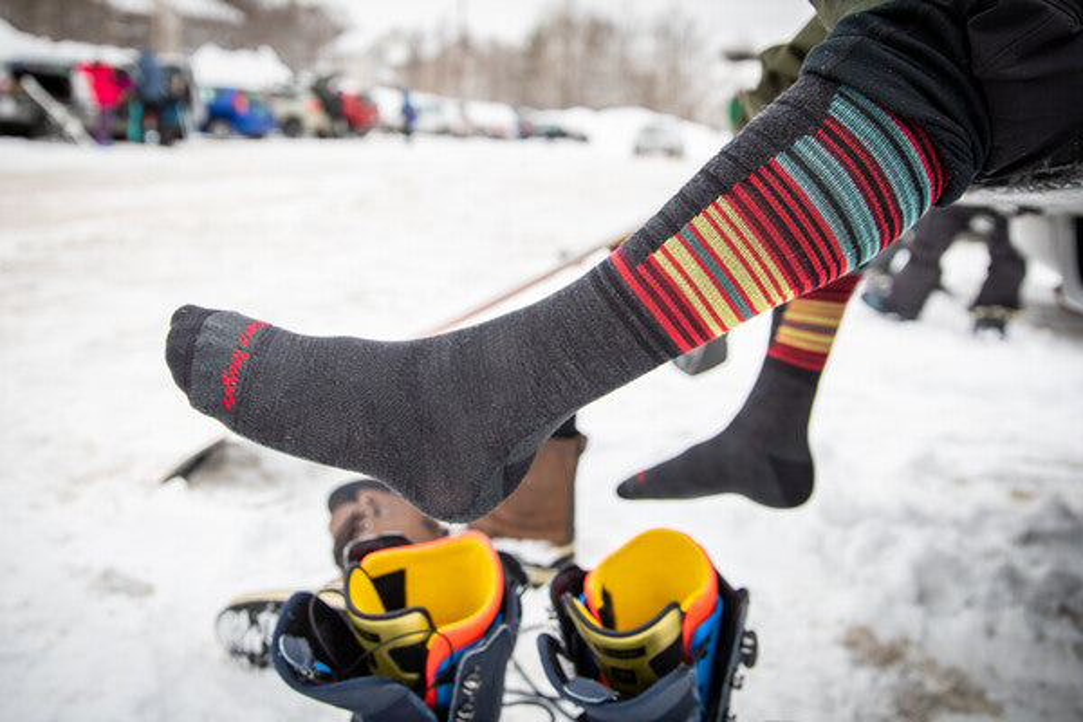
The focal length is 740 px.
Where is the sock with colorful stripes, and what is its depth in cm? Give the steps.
Location: (578, 331)
Opposite edges: (253, 439), (935, 157)
Size in the image = √((935 - 253)² + (439 - 157)²) = 738 px
Physical size ≈ 49.0 cm
Depth = focal length · physical size / size in the image = 740 · 49.0 / 738 = 49.1 cm
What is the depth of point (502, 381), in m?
0.521
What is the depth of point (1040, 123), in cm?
44.7
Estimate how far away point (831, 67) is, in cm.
45.3
